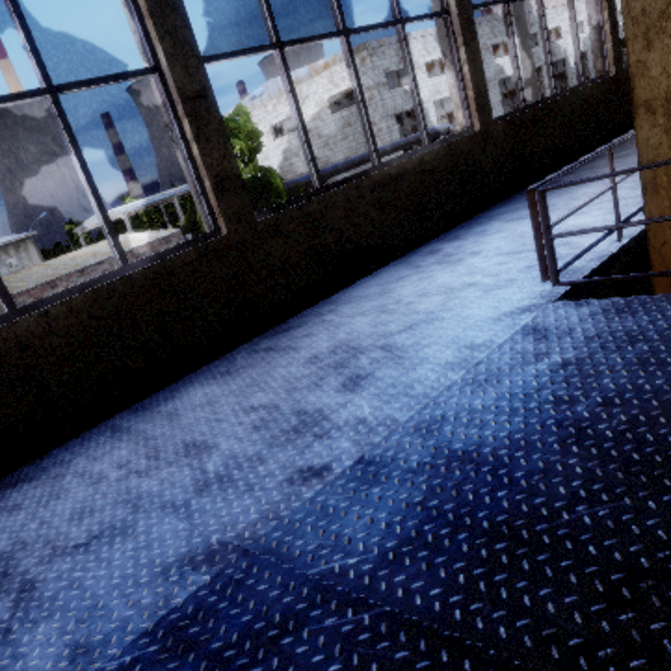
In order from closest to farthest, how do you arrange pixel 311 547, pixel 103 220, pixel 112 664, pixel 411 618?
pixel 411 618 → pixel 112 664 → pixel 311 547 → pixel 103 220

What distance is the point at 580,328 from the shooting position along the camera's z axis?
128 inches

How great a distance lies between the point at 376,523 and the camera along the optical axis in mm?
2054

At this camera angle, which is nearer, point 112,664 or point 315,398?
point 112,664

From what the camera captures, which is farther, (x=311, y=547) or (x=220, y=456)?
(x=220, y=456)

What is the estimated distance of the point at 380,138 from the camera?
139ft

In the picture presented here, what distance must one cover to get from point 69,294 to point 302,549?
9.92ft

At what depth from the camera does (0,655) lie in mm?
1889

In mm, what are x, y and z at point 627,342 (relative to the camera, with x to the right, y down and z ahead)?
(1322, 60, 2900)

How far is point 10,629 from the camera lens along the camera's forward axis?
2.03 metres

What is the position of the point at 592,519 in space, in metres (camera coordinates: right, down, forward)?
(0.75, 0.55, 1.78)

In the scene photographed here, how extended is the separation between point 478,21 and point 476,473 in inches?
2084

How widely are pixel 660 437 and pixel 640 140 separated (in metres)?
2.89

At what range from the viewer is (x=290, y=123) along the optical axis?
59.4 metres

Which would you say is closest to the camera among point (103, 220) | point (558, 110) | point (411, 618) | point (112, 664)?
point (411, 618)

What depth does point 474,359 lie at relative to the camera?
3.26 m

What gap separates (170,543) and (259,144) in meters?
25.2

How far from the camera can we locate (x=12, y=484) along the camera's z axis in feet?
11.7

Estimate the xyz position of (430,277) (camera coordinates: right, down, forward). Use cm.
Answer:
(79, -46, 538)

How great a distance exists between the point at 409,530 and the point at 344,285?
430 centimetres

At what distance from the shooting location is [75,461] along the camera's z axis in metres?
3.61

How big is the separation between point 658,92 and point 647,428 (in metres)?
2.86
